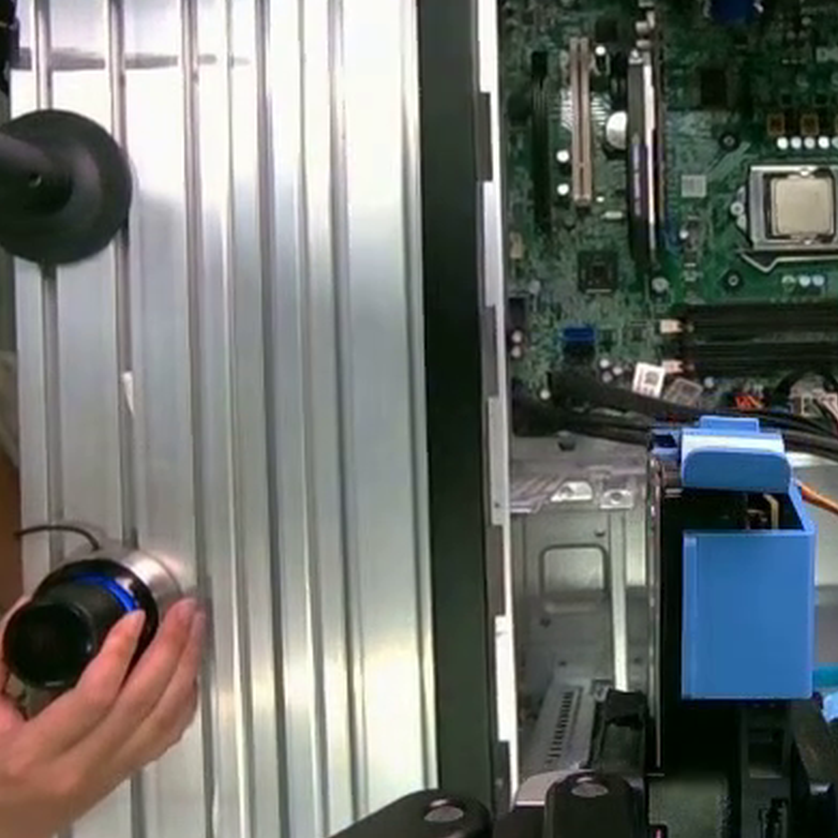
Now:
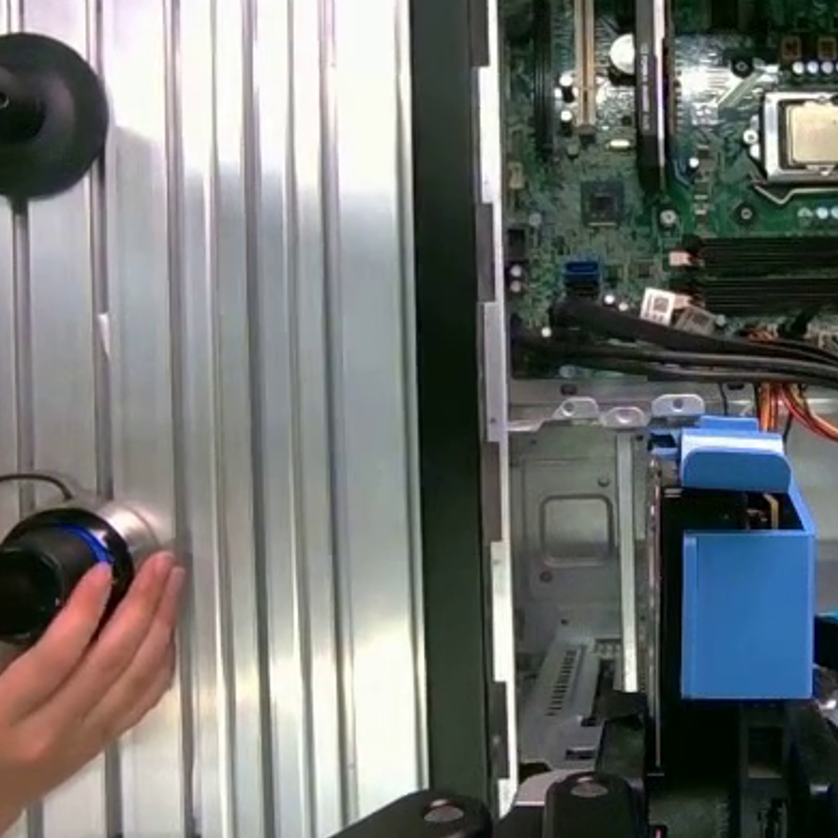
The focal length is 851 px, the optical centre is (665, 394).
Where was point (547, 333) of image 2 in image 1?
[546, 395]
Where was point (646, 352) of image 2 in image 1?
[637, 423]
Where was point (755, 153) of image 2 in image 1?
[741, 223]
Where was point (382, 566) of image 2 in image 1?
[391, 606]
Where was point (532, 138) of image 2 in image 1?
[531, 209]
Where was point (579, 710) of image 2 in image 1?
[577, 756]
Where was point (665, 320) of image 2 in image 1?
[655, 393]
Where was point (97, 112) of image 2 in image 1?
[122, 184]
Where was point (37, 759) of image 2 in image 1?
[68, 792]
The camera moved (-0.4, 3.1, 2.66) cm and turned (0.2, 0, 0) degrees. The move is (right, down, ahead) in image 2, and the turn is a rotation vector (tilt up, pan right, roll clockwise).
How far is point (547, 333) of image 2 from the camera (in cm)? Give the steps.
Same point in image 1: (546, 395)
Lens distortion: small
Corrected for the turn = (546, 395) rotated by (-0.2, 0, 0) degrees = (546, 398)
Shift in y = 398 - 333 = 65 px
Pixels from centre = 398 - 394 = 4 px
Depth = (focal length * move down - pixels from centre * move ahead) / shift = (851 * 3.1 - 4 * 2.66) / 65 = (2638.1 - 10.64) / 65 = 2627.46 / 65 = 40.4 cm
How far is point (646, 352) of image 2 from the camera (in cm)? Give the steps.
Same point in image 1: (637, 423)
Lens distortion: small
Corrected for the turn = (637, 423) rotated by (-0.2, 0, 0) degrees = (637, 426)
Shift in y = 426 - 352 = 74 px
Pixels from centre = 426 - 394 = 32 px
Depth = (focal length * move down - pixels from centre * move ahead) / shift = (851 * 3.1 - 32 * 2.66) / 74 = (2638.1 - 85.12) / 74 = 2552.98 / 74 = 34.5 cm
